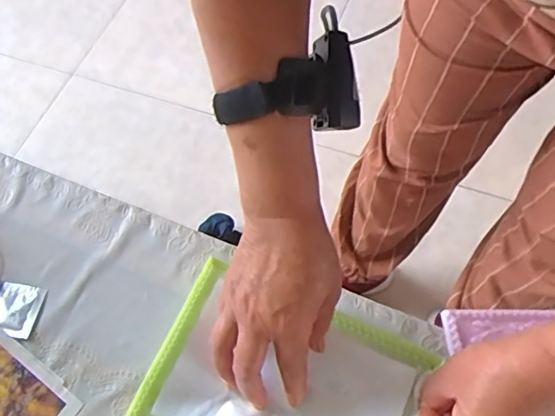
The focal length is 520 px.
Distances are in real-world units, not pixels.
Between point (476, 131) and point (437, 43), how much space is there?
13.4 cm

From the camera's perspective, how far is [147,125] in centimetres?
121.9

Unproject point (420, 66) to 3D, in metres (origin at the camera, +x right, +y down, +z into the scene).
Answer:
(0.145, -0.148, 0.573)

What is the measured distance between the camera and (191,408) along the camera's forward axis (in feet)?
1.349

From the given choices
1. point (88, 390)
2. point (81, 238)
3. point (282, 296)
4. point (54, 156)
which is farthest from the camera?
point (54, 156)

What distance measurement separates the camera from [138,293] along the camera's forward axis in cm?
46.6

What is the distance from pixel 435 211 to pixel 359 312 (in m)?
0.398

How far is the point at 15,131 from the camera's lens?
1.241 metres

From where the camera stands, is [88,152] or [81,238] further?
[88,152]

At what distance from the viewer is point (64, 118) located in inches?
48.08

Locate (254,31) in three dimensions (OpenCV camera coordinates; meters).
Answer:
(-0.015, -0.112, 0.332)

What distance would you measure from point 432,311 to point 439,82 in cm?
58.8

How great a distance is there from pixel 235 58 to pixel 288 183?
9.2 centimetres

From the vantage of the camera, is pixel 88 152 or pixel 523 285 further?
pixel 88 152

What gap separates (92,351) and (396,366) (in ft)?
0.834

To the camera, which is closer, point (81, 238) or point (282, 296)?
point (282, 296)

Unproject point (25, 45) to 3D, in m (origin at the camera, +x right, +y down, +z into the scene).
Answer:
(-0.704, -0.456, 1.355)

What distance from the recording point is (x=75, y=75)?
4.208 ft

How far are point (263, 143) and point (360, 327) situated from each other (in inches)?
7.62

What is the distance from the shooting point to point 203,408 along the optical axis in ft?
1.356

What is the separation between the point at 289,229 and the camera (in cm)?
36.8

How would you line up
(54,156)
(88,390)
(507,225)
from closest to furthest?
(88,390), (507,225), (54,156)

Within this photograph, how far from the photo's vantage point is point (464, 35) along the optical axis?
20.32 inches
